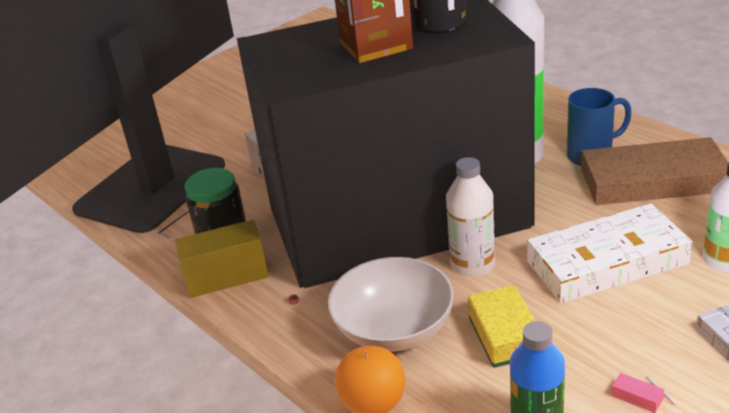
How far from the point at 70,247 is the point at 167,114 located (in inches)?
47.33

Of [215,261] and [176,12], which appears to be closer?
[215,261]

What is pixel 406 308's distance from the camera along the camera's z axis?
117.2 cm

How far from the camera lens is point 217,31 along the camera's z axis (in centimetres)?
155.0

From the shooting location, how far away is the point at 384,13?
3.648 feet

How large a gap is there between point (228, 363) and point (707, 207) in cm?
133.2

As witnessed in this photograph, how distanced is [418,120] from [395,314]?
0.825 feet

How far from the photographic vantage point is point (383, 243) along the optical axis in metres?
1.231

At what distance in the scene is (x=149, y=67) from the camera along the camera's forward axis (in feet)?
4.653

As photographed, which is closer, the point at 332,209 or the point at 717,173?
the point at 332,209

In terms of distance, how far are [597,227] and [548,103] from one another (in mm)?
417

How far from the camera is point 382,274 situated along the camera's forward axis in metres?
1.190

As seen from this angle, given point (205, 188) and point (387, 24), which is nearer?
point (387, 24)

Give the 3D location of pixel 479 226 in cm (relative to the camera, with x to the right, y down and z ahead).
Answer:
(14.9, 2.6, 116.9)

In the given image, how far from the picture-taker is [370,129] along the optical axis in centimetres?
112.7

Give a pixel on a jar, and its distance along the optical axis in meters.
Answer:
(213, 200), 1.274 meters

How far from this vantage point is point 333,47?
3.875 feet

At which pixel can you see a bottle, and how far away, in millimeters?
(470, 221), 1163 millimeters

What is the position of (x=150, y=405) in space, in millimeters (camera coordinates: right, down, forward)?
(-512, 477, 2162)
